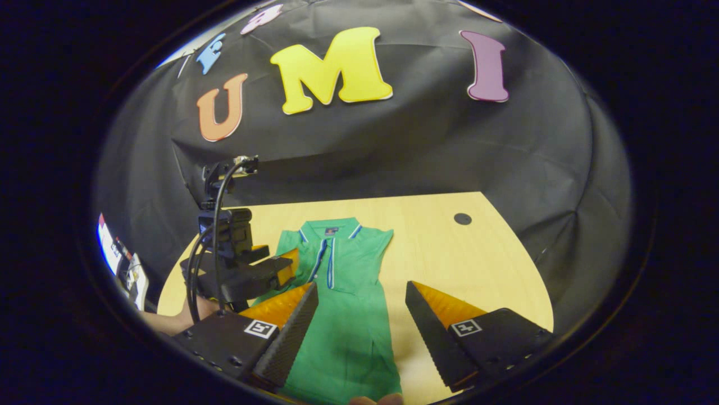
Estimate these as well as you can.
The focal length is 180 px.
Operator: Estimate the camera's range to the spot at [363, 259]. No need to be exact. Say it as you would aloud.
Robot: Thirty-eight centimetres
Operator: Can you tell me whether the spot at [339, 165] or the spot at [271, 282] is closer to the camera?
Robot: The spot at [271, 282]
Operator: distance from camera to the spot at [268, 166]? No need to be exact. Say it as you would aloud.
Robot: Fifty-nine centimetres
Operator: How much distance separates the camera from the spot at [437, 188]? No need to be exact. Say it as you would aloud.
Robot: Fifty-seven centimetres
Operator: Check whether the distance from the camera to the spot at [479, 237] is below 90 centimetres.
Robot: Yep
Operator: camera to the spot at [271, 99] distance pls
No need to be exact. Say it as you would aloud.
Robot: Forty-three centimetres
